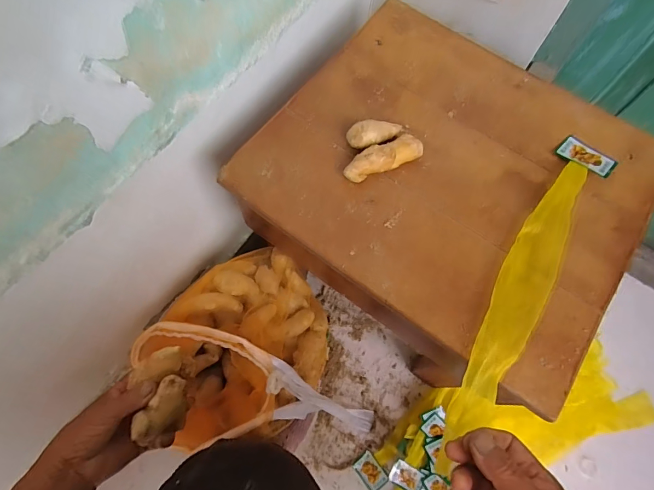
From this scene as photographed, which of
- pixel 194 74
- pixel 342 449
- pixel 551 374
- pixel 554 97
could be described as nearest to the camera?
pixel 551 374

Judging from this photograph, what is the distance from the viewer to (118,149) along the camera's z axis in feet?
1.143

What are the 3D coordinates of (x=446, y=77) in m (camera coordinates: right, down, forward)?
(0.149, -0.207, 0.469)

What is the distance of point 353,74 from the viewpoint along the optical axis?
18.27 inches

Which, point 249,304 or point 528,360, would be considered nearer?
point 528,360

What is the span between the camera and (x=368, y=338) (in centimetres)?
74.1

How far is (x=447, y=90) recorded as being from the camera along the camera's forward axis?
0.463 m

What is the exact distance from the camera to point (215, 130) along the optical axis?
452mm

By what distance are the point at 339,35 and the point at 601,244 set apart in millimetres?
465

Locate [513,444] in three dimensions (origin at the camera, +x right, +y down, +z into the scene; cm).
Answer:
(14.0, 15.0, 28.2)

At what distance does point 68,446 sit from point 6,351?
11.3cm

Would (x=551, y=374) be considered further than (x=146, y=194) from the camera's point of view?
No

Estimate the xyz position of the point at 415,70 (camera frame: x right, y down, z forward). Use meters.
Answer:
(0.110, -0.217, 0.471)

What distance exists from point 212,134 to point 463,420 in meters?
0.396

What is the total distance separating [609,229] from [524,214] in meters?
0.093

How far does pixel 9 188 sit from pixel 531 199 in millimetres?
471

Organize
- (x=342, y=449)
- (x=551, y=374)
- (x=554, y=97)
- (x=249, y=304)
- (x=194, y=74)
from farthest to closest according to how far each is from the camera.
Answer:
1. (x=342, y=449)
2. (x=249, y=304)
3. (x=554, y=97)
4. (x=194, y=74)
5. (x=551, y=374)

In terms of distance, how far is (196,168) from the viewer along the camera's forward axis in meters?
0.461

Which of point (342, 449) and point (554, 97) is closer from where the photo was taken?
point (554, 97)

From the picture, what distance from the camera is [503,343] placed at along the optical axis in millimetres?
340

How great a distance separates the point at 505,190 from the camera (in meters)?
0.407

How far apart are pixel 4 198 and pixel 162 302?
304 mm

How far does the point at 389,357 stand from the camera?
730 millimetres
